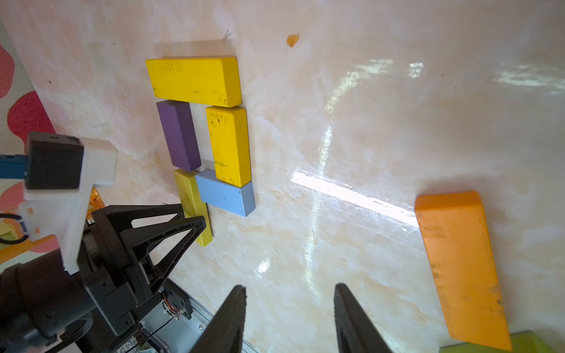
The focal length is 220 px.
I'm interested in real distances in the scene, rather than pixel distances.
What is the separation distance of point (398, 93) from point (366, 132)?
2.5cm

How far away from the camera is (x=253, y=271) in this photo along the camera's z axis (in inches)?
9.95

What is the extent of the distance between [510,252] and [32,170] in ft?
0.875

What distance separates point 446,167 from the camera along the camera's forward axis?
0.373 feet

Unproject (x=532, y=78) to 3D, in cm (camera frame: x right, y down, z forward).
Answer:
(10.0, -3.7, 8.6)

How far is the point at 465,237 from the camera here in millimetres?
107

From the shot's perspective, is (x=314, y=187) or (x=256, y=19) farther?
(x=314, y=187)

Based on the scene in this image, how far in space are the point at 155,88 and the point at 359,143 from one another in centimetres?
17.7

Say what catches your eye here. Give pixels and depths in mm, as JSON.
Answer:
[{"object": "long yellow block", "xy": [194, 81], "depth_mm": 163}, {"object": "upright yellow block", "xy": [230, 145], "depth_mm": 170}, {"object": "light blue block", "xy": [227, 194], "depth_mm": 196}]

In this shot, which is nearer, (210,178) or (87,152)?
(87,152)

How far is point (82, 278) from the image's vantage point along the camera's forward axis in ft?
0.478

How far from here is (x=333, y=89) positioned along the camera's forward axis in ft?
0.420

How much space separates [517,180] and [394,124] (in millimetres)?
59

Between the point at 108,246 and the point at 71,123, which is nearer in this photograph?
the point at 108,246

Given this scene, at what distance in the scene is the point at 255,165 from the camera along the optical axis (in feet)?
0.606

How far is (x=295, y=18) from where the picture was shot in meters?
0.124

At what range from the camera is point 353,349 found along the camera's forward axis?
7.2 centimetres

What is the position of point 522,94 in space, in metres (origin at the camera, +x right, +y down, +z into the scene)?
(0.100, -0.031, 0.089)
